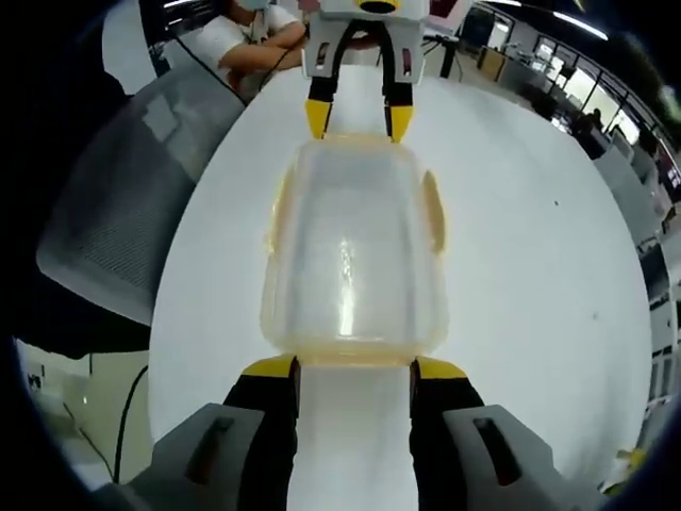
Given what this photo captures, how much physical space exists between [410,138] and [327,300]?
0.27 meters

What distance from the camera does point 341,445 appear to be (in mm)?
139

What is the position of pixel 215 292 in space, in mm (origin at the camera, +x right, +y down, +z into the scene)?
(-129, 32, 191)

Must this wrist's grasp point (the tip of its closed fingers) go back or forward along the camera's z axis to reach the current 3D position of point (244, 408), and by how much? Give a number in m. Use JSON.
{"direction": "back", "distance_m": 0.066}

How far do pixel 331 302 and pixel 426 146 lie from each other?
269 mm

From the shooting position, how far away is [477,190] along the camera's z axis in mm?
257

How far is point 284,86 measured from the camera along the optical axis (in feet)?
1.28

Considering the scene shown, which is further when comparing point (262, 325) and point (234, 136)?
point (234, 136)

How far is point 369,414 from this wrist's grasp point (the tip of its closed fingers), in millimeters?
74

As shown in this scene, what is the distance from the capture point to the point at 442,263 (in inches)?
8.19

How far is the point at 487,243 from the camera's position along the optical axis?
222 mm

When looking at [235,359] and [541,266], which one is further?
[541,266]

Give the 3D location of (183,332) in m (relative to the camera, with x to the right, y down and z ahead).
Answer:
(-0.163, 0.072, 0.171)

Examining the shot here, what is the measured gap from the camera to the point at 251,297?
191mm

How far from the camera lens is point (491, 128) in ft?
1.13

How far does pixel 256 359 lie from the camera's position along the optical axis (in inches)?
6.60

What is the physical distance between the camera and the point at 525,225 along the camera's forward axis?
0.24m

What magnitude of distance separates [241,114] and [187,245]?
0.31m

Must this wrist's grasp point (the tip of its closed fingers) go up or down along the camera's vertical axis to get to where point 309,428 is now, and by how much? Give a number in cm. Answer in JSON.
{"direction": "down", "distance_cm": 8.2}

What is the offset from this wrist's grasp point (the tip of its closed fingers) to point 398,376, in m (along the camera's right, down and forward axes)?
(0.030, 0.041, 0.038)

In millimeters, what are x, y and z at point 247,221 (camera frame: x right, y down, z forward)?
(-109, -41, 225)

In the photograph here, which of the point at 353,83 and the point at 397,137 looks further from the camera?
the point at 353,83

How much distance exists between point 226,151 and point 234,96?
0.561 ft

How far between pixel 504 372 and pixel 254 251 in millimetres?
277

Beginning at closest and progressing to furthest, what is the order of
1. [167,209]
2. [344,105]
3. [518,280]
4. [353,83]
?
[518,280] → [167,209] → [344,105] → [353,83]

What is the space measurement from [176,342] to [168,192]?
21.9 cm

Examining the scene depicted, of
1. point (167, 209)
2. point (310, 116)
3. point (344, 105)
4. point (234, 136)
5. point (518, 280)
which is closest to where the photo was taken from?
point (310, 116)
